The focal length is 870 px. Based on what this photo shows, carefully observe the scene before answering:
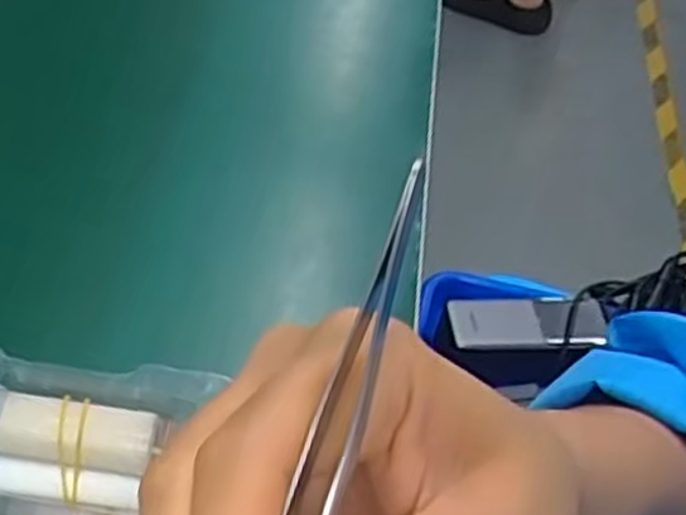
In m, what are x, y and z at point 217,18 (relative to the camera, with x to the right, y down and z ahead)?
(-0.120, -0.220, 0.822)

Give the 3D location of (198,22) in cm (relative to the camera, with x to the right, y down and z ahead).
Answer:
(-13.8, -21.7, 82.3)

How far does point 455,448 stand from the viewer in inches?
7.17

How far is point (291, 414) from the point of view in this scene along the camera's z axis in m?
0.157

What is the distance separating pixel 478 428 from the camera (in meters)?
0.186

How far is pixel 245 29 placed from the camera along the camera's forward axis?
2.747 ft

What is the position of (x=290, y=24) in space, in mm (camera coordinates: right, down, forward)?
(-54, -216, 841)

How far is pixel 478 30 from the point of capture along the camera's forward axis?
76.15 inches

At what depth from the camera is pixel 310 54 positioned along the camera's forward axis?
0.873 metres

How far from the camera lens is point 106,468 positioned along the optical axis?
260mm

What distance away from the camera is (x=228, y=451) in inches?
5.96

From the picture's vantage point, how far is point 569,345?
0.711m
